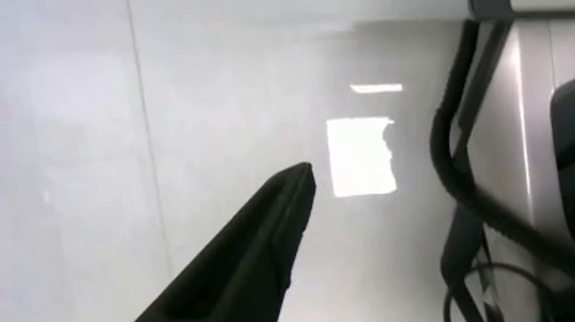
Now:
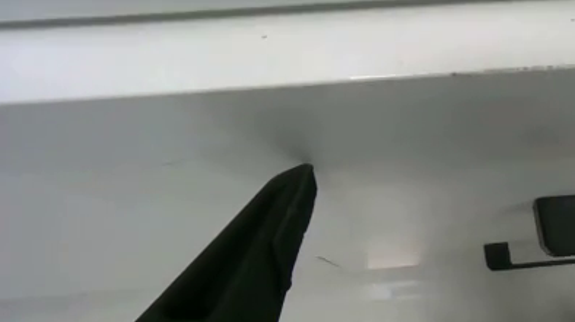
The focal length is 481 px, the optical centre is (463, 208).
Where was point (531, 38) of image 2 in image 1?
out of view
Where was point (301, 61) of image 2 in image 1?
out of view
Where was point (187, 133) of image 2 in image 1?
out of view
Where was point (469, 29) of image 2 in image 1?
out of view
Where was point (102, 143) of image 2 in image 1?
out of view
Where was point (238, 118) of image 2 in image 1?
out of view
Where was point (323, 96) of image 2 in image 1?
out of view
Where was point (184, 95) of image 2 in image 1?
out of view
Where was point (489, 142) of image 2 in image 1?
out of view
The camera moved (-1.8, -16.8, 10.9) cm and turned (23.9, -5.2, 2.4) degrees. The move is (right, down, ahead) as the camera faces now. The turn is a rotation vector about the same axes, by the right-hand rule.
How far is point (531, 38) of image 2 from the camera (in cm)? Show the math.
In image 1: out of view, so can't triangulate
Depth ~ 9.6 cm
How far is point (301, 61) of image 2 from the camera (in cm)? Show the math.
In image 1: out of view, so can't triangulate
Depth ~ 9.3 cm
